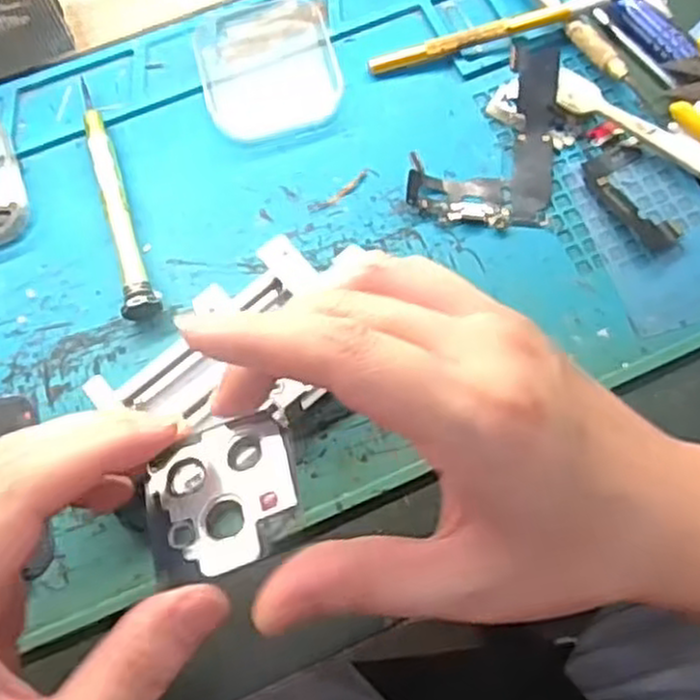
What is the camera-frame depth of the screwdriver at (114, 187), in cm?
34.6
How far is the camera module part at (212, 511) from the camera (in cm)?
23.0
